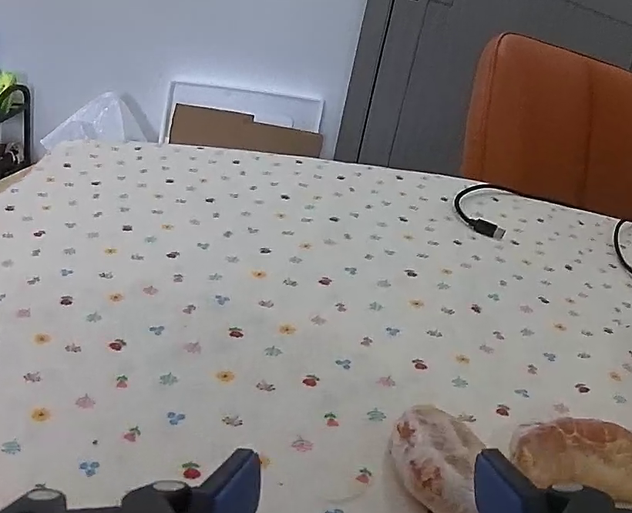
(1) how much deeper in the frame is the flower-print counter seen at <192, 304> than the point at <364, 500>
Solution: ~9.5 cm
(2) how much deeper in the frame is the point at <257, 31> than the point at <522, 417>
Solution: ~133.7 cm
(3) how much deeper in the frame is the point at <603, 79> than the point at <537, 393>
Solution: ~42.9 cm
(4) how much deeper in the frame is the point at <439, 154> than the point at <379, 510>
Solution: ~153.6 cm
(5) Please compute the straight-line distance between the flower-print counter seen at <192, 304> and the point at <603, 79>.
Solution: ~66.4 cm
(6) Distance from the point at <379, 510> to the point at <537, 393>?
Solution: ~11.6 cm
